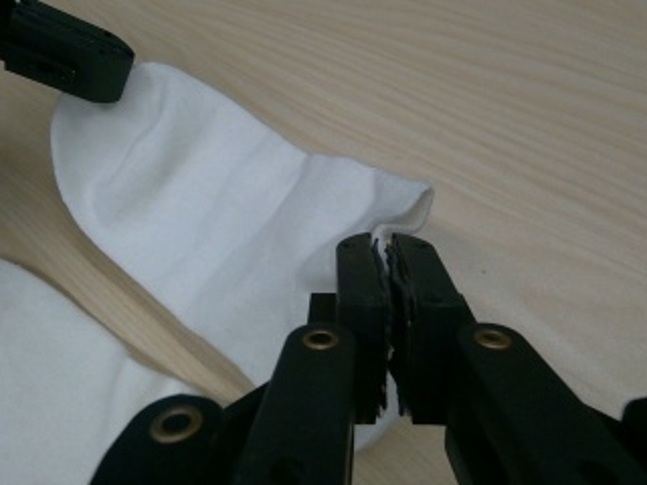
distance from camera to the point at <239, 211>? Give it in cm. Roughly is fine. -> 19 centimeters
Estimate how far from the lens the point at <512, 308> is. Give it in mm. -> 162 millimeters
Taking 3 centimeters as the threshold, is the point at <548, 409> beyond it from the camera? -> yes
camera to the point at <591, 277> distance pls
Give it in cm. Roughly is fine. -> 16 centimeters
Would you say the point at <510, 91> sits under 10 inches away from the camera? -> yes
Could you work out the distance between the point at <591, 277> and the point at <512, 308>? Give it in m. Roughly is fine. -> 0.03 meters
